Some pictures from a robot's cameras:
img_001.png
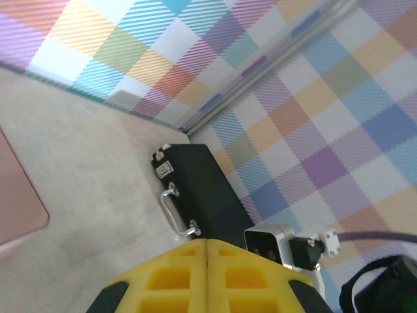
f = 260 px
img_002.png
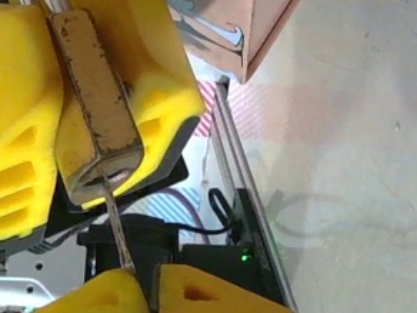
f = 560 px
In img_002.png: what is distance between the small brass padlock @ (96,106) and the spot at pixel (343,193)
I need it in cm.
27.4 centimeters
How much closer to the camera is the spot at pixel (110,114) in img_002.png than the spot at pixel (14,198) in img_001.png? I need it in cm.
16.2 centimeters
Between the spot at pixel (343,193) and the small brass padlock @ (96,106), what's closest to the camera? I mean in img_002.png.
The small brass padlock @ (96,106)
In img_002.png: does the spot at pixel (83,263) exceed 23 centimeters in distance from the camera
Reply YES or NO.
YES
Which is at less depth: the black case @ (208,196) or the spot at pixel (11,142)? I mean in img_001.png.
The spot at pixel (11,142)
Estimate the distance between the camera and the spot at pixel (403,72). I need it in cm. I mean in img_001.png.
60.4 centimeters
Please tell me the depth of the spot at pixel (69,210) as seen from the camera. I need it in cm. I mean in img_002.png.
15.0 centimeters
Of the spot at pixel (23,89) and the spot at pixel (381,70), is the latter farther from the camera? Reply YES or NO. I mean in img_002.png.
YES
